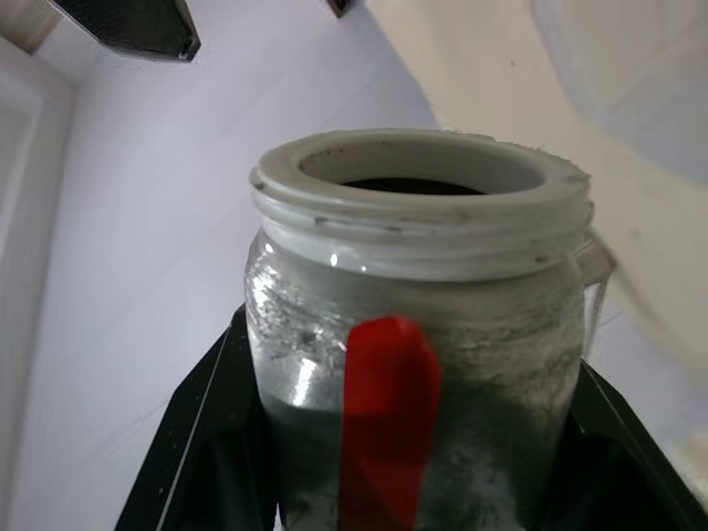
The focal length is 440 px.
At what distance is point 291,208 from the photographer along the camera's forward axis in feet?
0.178

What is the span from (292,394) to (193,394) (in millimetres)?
17

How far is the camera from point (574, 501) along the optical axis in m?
0.062

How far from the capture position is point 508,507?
0.198 ft

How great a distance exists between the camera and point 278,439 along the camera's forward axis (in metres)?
0.061

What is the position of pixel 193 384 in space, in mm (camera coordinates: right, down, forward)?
(-24, 18, 65)

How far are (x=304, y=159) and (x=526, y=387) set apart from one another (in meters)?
0.043

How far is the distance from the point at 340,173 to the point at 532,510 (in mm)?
58

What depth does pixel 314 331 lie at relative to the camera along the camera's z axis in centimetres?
5.5

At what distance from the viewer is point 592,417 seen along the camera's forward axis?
6.1 centimetres

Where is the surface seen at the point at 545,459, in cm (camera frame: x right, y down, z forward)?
(2.7, 2.7, 6.0)

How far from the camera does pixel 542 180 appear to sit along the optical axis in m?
0.062

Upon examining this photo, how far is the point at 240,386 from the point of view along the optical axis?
62 mm

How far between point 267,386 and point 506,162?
1.88 inches

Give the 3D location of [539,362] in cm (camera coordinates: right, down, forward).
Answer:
(2.4, 1.2, 5.6)

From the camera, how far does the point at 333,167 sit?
2.62 inches

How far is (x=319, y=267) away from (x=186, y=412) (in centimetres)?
2.8

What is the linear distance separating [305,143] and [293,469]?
0.158 ft
